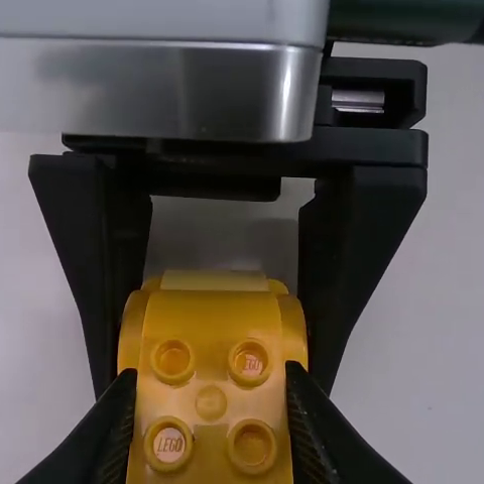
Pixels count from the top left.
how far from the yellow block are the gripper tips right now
roughly 1.4 centimeters
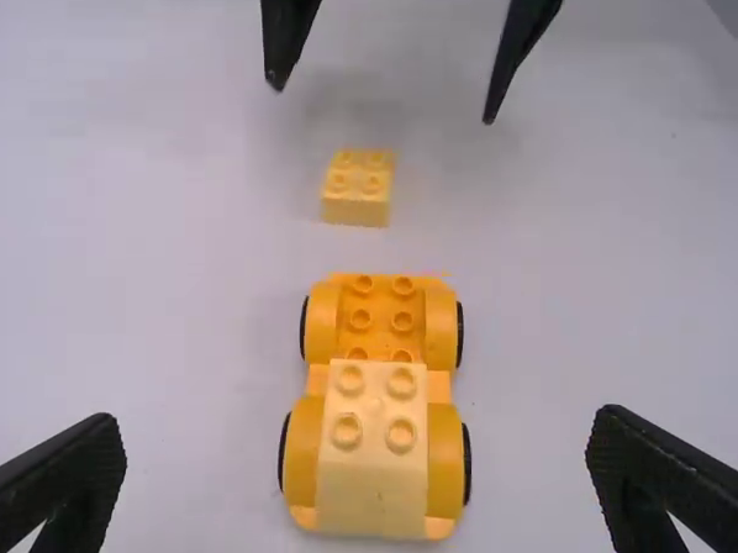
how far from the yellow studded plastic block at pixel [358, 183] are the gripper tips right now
roughly 16.3 centimeters
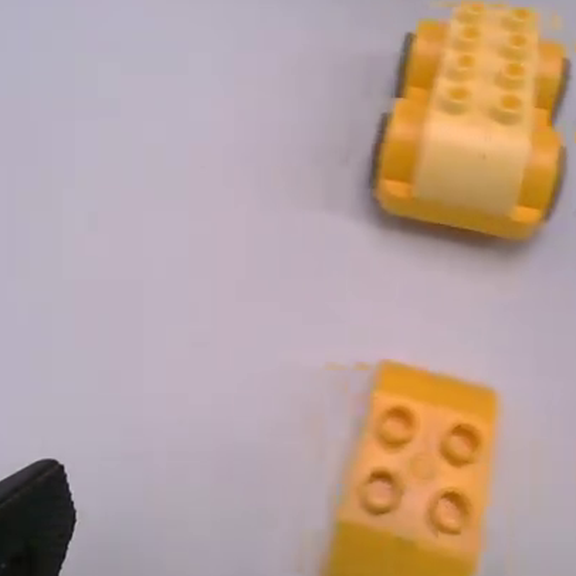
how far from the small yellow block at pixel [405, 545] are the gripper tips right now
roughly 4.1 centimeters
